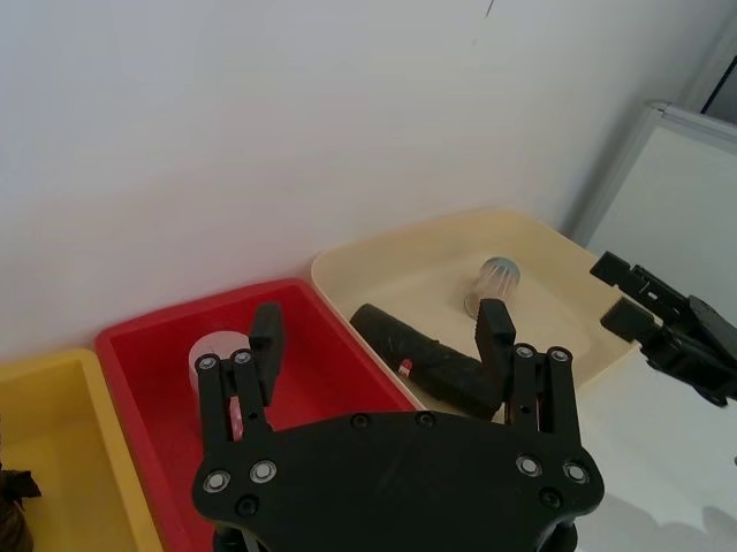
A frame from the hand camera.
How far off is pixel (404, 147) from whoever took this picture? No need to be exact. 18 inches.
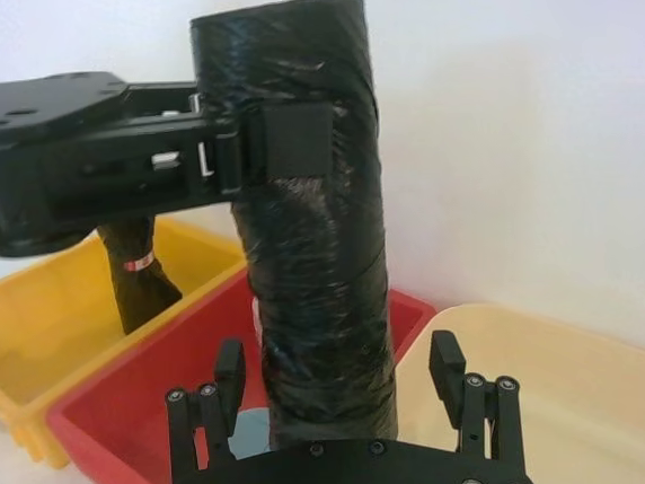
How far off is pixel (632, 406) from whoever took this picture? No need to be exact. 13 inches.
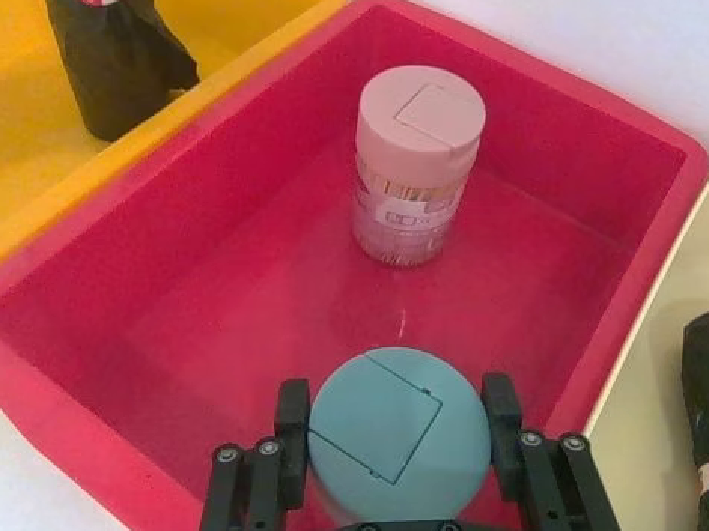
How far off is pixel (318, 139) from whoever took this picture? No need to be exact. 12 inches.
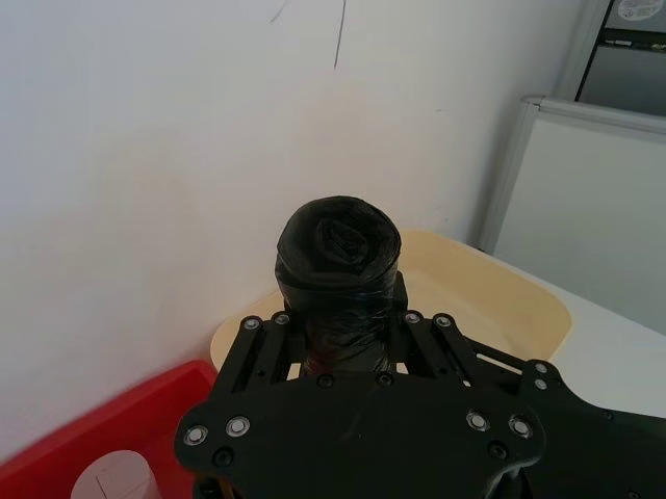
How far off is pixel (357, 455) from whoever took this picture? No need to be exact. 4 inches.
